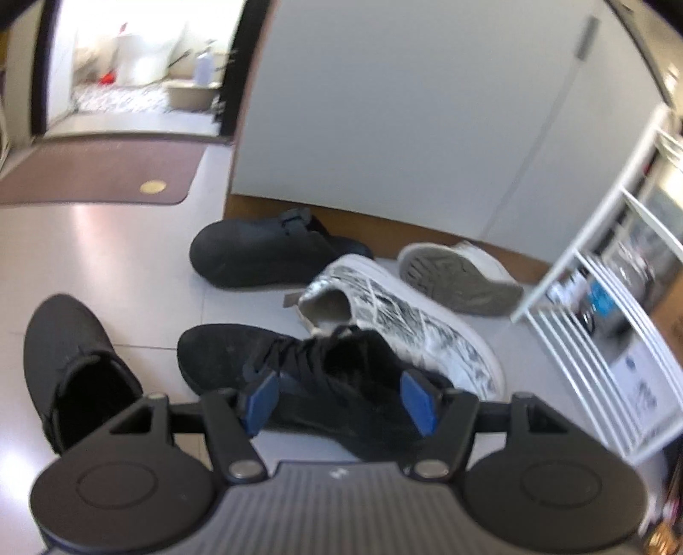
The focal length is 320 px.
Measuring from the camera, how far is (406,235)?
0.58 metres

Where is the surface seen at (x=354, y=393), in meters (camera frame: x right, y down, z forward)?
(0.012, 0.072, 0.248)

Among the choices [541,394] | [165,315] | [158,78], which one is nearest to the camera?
[165,315]

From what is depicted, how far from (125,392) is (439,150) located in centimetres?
52.7

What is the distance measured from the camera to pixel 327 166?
44.6 centimetres

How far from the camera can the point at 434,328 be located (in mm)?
360

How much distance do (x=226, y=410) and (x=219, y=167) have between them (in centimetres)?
77.8

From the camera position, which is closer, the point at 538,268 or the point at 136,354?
the point at 136,354

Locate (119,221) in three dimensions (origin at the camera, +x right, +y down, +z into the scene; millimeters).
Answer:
(-397, -147, 465)

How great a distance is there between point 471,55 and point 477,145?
160 millimetres

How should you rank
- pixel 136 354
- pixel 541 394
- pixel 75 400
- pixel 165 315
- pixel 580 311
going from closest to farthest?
pixel 75 400, pixel 136 354, pixel 165 315, pixel 541 394, pixel 580 311

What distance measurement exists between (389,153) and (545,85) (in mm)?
324

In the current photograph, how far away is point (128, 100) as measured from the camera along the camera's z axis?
49.85 inches

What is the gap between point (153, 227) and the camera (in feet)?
1.57

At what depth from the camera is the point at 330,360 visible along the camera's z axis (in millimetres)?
277

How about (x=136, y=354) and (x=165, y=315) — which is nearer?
(x=136, y=354)

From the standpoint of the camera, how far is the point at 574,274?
0.77m

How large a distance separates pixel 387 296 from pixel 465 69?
0.36m

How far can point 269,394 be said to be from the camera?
11.5 centimetres

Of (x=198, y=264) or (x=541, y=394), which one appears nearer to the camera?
(x=198, y=264)

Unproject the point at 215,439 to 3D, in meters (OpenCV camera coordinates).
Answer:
(-0.031, 0.034, 0.071)

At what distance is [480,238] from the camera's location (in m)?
0.62

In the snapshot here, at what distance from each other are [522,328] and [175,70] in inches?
110.74
